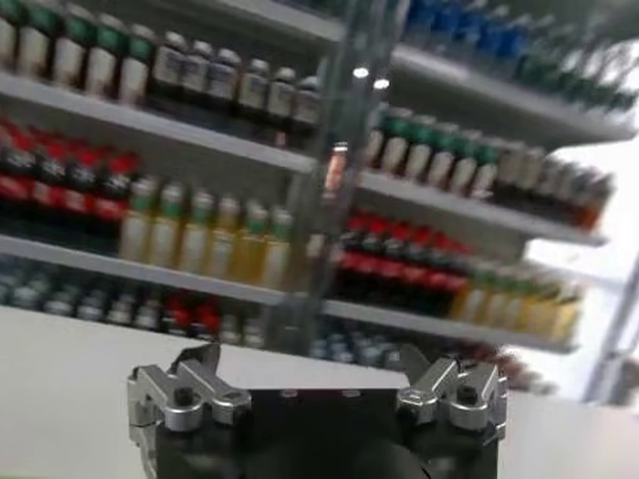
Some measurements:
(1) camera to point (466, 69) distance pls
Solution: Estimated at 121.5 cm.
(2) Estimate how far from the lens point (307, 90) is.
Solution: 112.8 cm or so.
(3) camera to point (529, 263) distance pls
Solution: 159.5 cm or so.
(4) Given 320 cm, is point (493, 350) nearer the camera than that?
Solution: Yes.
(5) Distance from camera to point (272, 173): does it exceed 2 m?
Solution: No.
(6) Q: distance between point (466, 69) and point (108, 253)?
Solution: Roughly 106.5 cm.
